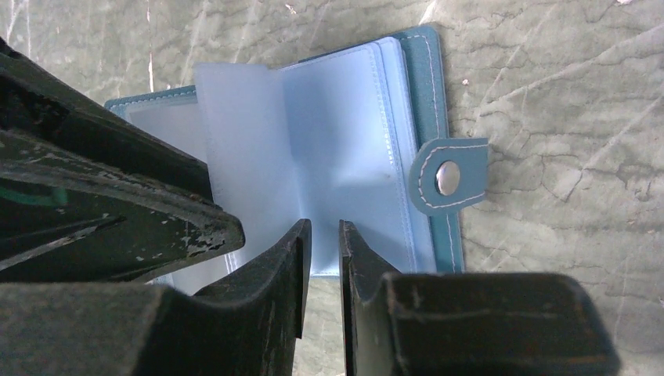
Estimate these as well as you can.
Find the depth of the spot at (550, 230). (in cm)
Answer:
Seen from the camera, the spot at (550, 230) lies at a depth of 12.2 centimetres.
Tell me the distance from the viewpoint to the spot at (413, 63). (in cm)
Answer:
From the viewpoint of this photo, the spot at (413, 63) is 12.4 centimetres away.
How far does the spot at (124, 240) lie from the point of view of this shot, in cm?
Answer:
The depth at the spot at (124, 240) is 9.5 centimetres.
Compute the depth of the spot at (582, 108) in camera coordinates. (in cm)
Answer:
The camera is separated from the spot at (582, 108) by 10.9 centimetres.
